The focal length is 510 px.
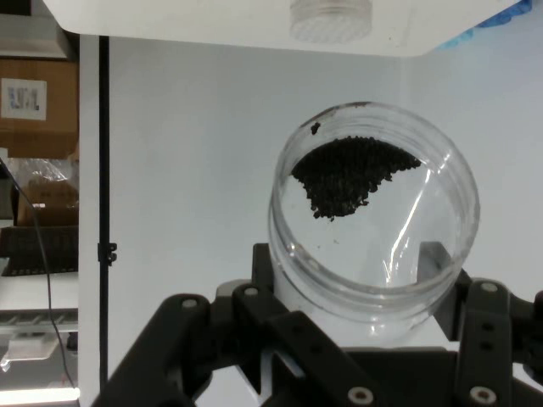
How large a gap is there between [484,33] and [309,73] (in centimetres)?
37.6

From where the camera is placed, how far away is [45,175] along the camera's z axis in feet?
4.67

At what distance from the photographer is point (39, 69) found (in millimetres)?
1226

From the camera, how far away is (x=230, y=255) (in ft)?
3.77

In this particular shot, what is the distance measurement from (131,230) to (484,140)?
2.612ft

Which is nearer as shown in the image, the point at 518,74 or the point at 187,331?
the point at 187,331

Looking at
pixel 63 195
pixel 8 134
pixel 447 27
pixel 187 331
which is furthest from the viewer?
pixel 63 195

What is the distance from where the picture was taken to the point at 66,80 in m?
1.24

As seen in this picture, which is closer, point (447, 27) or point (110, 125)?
point (447, 27)

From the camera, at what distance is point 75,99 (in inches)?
48.75

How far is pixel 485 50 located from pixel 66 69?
3.133 ft

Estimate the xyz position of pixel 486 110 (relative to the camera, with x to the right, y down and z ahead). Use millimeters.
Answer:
(465, -201, 1123)

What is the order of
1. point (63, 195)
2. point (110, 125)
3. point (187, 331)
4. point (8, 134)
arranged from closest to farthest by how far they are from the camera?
point (187, 331), point (110, 125), point (8, 134), point (63, 195)

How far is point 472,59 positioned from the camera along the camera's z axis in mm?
1110

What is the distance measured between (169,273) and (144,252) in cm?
7.1

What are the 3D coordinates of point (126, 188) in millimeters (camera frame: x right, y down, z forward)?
(-314, -31, 1111)

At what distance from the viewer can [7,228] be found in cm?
158.8

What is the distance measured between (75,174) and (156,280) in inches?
18.89

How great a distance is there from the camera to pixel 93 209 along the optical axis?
1.08 meters

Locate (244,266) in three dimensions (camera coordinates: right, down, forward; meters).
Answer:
(-0.062, 0.144, 1.155)

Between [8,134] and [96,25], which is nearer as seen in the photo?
[96,25]

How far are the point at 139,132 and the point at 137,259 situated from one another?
0.28 meters

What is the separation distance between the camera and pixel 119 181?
1.11 m
